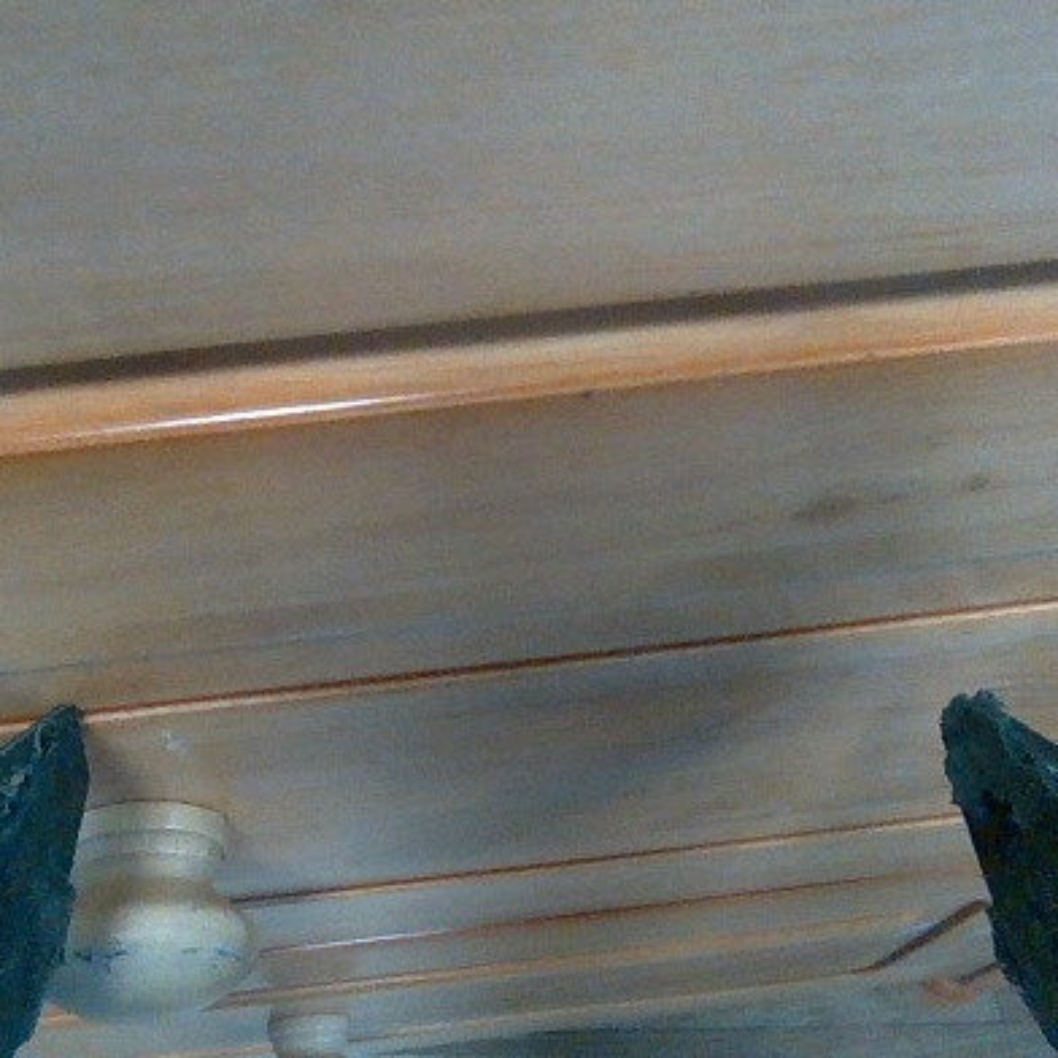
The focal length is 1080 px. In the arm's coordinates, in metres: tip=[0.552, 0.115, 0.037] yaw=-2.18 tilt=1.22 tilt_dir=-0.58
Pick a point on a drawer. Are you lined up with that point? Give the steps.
Drawer: pixel (627, 748)
Where the gripper would land, going straight down: (496, 728)
Gap right in the picture ≈ 0.014 m
Gap up in the picture ≈ 0.005 m
Picture right, in the arm's axes = (cos(yaw), sin(yaw)) = (cos(-2.18), sin(-2.18)) = (-0.572, -0.820)
Picture up, in the arm's axes = (-sin(yaw), cos(yaw)) = (0.820, -0.572)
Move = gap right × picture right + gap up × picture up = 0.014 × (-0.572, -0.820) + 0.005 × (0.820, -0.572) = (-0.004, -0.014) m
New position = tip + move = (0.552, 0.115) + (-0.004, -0.014) = (0.548, 0.101) m
Length of the move = √((-0.004)² + (-0.014)²) = 0.015 m
Lined up (within 0.02 m)? 0.015 < 0.02, so yes
